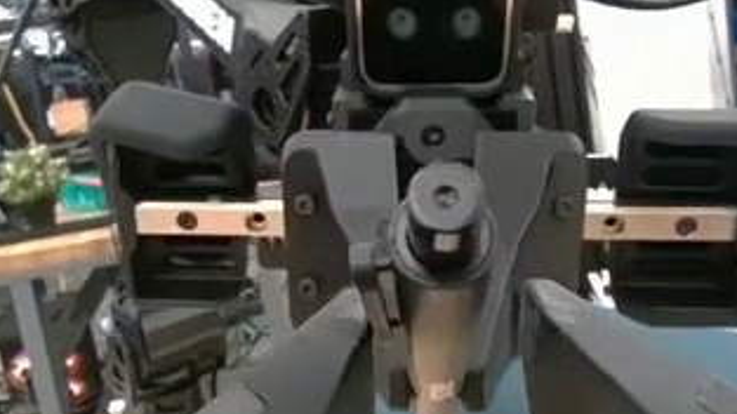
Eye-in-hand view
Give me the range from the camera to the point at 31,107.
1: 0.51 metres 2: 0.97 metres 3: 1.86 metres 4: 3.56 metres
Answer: 4
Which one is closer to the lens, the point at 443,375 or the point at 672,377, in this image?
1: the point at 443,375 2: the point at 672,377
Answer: 2
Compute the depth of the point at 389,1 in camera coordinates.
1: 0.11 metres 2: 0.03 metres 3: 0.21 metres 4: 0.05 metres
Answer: 3
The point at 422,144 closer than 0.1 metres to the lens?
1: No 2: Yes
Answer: 1
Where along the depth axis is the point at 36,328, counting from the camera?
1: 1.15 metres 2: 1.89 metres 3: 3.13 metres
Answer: 2
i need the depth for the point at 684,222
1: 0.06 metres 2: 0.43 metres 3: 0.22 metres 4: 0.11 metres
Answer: 3
